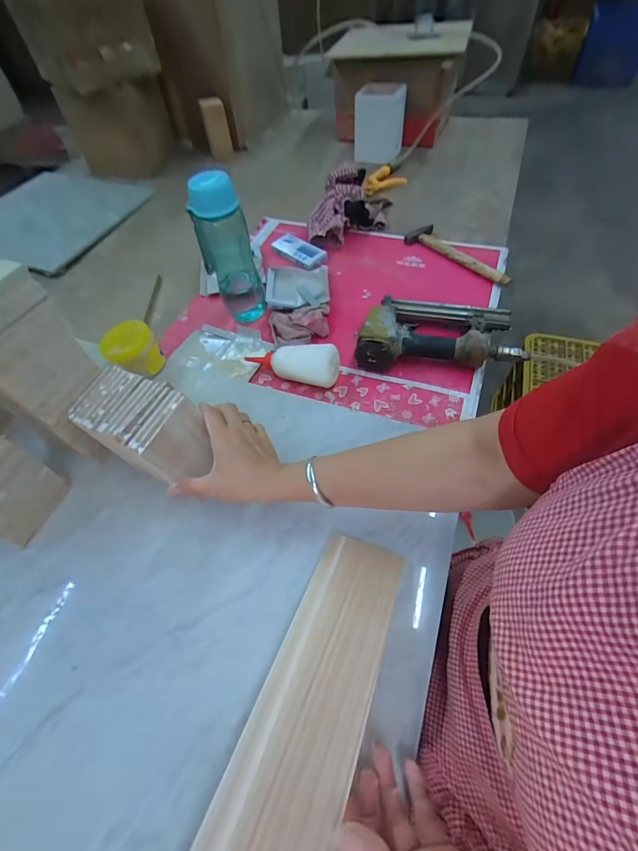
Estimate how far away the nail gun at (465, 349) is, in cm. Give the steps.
Endpoints: (355, 359), (526, 352)
Physical size: about 28.1 cm
Size in pixels = sqrt((526 - 355)^2 + (359 - 352)^2) = 171 px
Focal length: about 370 px
Depth = focal length * physical size / size in pixels = 370 * 28.1 / 171 = 60.8 cm
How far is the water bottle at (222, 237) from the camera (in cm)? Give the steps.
Endpoints: (202, 170), (249, 322)
Physical size: about 26.3 cm
Size in pixels = sqrt((249 - 202)^2 + (322 - 170)^2) = 159 px
Depth = focal length * physical size / size in pixels = 370 * 26.3 / 159 = 61.2 cm
